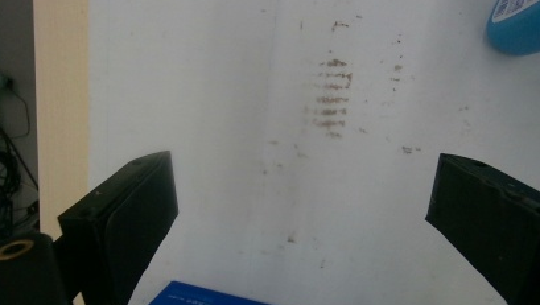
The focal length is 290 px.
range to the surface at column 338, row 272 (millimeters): 293
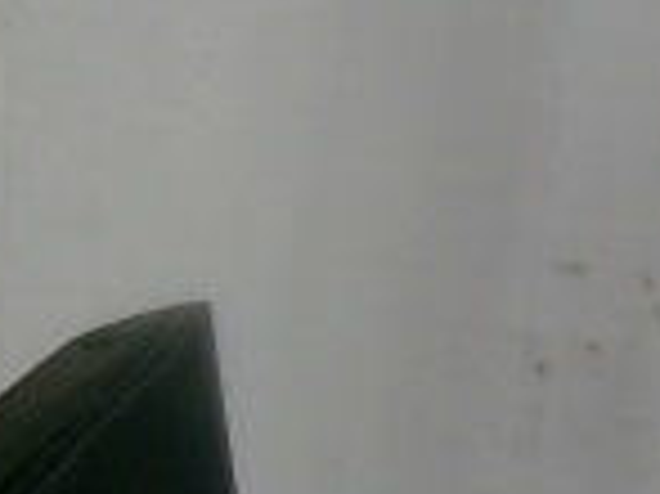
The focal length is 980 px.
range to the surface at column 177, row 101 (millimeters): 328
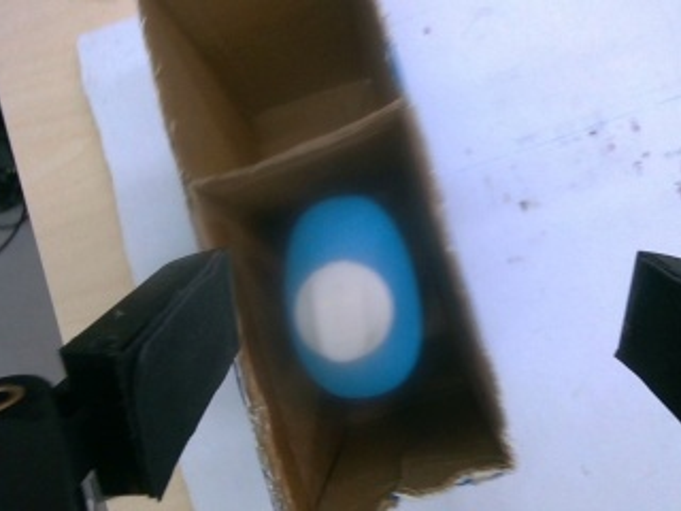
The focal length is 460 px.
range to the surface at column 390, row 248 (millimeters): 201
